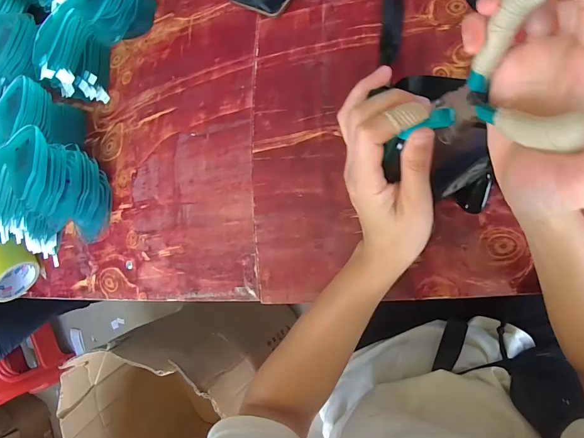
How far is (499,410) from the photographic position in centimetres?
29.1

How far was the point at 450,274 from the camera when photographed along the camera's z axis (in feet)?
1.079

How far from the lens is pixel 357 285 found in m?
0.299

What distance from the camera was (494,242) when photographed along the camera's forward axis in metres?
0.314

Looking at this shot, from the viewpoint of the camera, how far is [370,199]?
247 millimetres

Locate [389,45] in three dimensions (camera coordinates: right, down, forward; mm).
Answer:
(72, -147, 295)

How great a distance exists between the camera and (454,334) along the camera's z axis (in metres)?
0.380

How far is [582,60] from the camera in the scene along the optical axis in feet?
0.408

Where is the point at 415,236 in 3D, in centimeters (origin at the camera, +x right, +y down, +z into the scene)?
(8.5, 1.2, 25.7)

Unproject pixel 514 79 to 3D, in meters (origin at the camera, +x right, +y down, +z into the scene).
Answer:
(0.109, -0.077, 0.167)

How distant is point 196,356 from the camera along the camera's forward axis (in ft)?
2.193

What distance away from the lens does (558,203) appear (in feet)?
0.440
